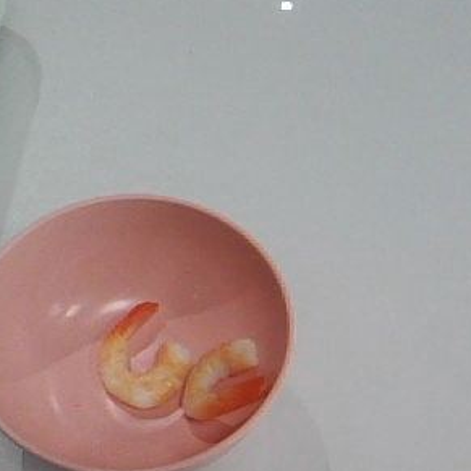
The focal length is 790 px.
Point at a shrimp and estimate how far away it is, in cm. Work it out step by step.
Pixel: (206, 400)
Edges: (183, 395), (256, 365)
Span in the image = √((256 - 183)² + (395 - 365)²) = 79 px
Actual span ≈ 3.7 cm
Depth = focal length × actual span / span in the image = 790 × 3.7 / 79 = 37.0 cm
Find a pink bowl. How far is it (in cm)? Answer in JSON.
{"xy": [106, 254], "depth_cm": 37.3}
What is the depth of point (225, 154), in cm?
45.8
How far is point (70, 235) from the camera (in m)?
0.36
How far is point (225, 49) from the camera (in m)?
0.50
